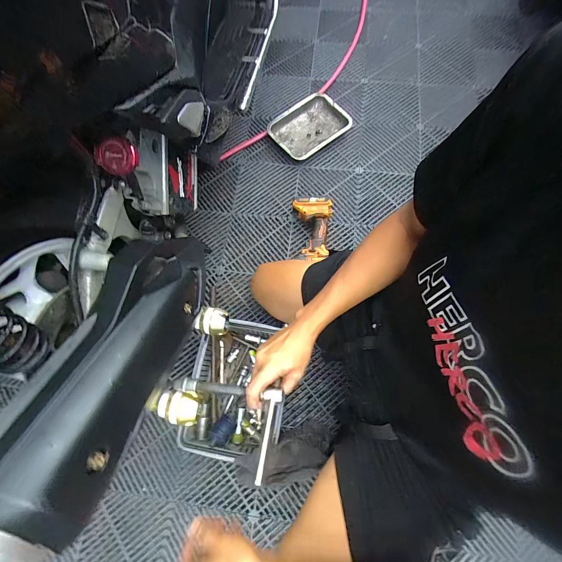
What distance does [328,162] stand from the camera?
3.191ft

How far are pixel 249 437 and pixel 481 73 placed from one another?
1.434 meters

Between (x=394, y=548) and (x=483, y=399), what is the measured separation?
0.303 meters

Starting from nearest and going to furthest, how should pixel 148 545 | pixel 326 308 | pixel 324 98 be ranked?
pixel 326 308 < pixel 148 545 < pixel 324 98

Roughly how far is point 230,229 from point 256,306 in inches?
10.52

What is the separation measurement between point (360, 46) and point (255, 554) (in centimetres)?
150.1

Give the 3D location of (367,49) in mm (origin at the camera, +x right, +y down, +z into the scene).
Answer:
(340, -906, 1134)

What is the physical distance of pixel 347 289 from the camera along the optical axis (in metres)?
0.448

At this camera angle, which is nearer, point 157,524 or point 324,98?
point 157,524

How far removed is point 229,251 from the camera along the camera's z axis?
0.899m

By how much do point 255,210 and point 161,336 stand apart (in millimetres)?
575

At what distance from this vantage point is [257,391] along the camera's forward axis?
413 mm

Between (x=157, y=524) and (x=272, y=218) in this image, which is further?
(x=272, y=218)

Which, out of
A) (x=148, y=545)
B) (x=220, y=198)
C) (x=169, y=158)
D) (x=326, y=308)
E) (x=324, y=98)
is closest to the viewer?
(x=326, y=308)

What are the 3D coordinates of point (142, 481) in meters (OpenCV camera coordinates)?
(-0.342, 0.495, 0.717)

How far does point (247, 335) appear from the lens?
780 mm

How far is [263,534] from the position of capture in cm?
66.5

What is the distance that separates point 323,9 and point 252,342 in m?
1.424

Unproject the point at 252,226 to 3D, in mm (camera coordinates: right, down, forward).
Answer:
(-91, -173, 928)

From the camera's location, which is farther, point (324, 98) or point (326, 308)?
point (324, 98)

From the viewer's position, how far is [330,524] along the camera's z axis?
1.337ft

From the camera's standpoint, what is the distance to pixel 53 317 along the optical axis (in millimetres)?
445

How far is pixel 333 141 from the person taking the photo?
97.3 cm
